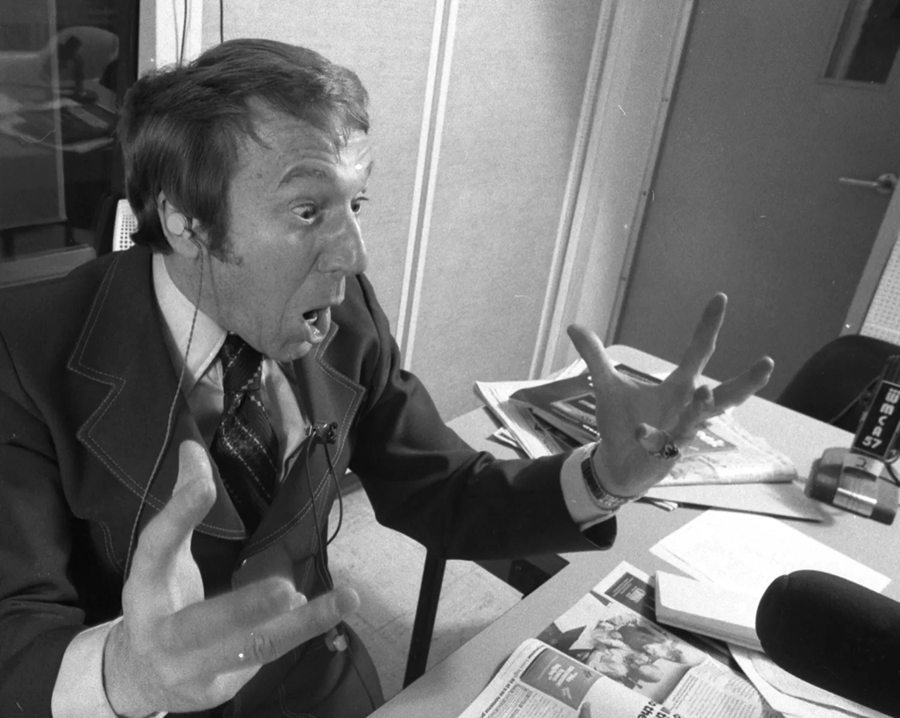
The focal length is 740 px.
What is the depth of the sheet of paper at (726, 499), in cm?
126.1
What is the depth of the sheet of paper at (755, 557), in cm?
111.6
